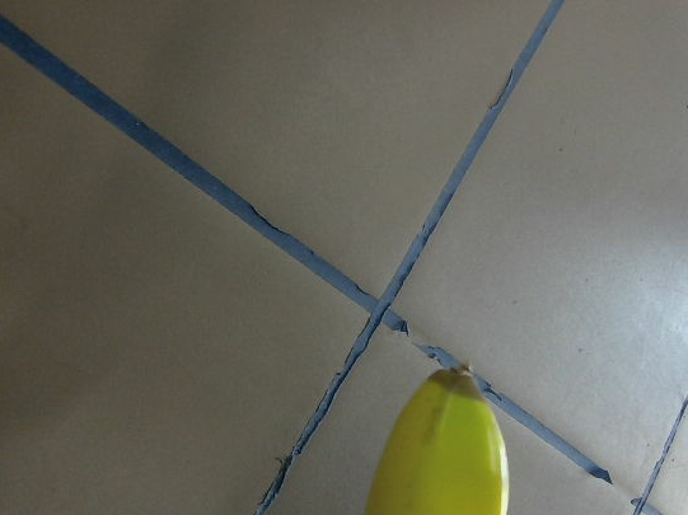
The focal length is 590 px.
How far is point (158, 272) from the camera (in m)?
0.305
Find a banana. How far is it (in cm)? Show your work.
Location: (439, 490)
Edge pixels: (379, 463), (506, 463)
Size in pixels = 506 − 379 = 127 px
Physical size ≈ 3.5 cm
Distance from the camera = focal length × physical size ÷ size in pixels = 590 × 3.5 ÷ 127 = 16.3 cm
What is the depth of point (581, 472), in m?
0.523
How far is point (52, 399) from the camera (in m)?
0.286
